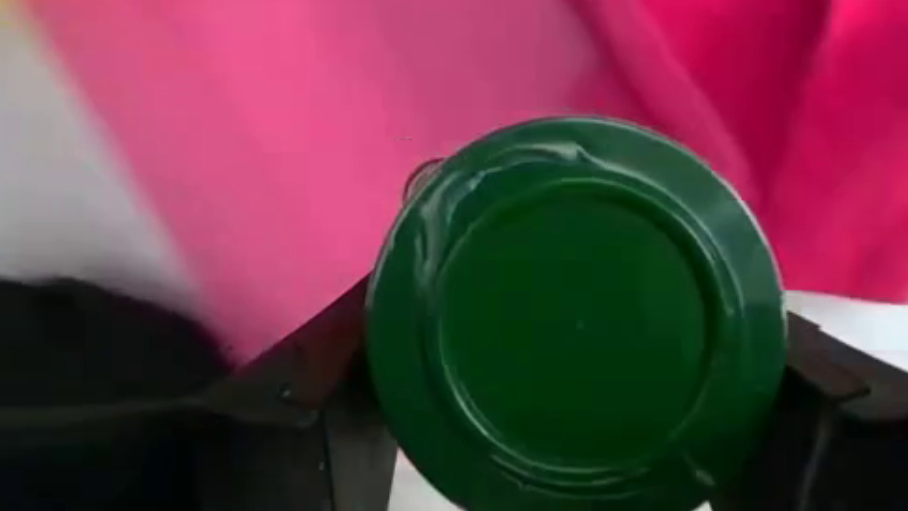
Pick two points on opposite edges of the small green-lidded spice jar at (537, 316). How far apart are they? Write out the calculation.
Physical span: about 4.6 cm
Edge pixels: (367, 316), (785, 316)
Span in pixels = 785 - 367 = 418 px
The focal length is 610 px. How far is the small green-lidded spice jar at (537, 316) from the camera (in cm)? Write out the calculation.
Depth = focal length * physical span / span in pixels = 610 * 4.6 / 418 = 6.7 cm
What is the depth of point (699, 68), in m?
0.238
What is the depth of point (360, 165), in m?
0.275
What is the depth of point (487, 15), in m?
0.270
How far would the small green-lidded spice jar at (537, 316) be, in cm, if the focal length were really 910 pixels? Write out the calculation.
Depth = focal length * physical span / span in pixels = 910 * 4.6 / 418 = 10.0 cm
